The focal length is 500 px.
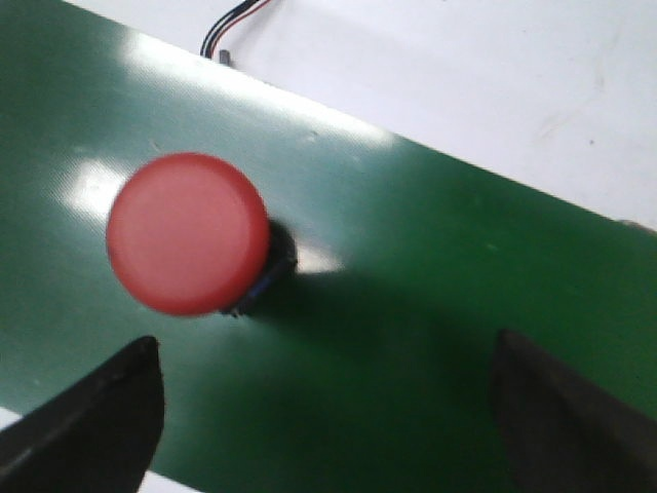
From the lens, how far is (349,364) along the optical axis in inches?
7.42

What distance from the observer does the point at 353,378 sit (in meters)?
0.188

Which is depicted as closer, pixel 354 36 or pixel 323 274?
pixel 323 274

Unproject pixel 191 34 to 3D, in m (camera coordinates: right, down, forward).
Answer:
(-0.069, -0.104, 0.264)

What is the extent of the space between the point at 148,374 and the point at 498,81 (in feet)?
0.795

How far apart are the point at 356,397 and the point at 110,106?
0.145m

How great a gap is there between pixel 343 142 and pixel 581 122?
0.502 ft

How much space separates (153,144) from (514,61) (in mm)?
198

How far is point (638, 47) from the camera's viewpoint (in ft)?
0.925

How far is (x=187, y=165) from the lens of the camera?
0.301 ft

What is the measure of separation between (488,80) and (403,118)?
5.1 cm

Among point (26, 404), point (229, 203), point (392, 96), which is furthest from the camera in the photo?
point (392, 96)

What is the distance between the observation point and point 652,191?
0.268 meters

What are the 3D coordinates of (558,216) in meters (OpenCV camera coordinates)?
(0.090, -0.007, 0.197)

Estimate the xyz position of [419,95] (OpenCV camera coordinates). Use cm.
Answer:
(5.1, -7.5, 27.2)

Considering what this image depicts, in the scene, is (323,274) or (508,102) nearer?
(323,274)

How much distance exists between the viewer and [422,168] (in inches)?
7.76

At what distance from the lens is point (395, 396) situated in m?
0.188

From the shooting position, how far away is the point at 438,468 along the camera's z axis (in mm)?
185

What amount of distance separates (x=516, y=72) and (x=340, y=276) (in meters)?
0.167

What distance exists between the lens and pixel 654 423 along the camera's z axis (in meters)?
0.077

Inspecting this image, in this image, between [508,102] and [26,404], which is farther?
[508,102]

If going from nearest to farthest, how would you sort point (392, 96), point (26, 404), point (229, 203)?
point (229, 203) → point (26, 404) → point (392, 96)
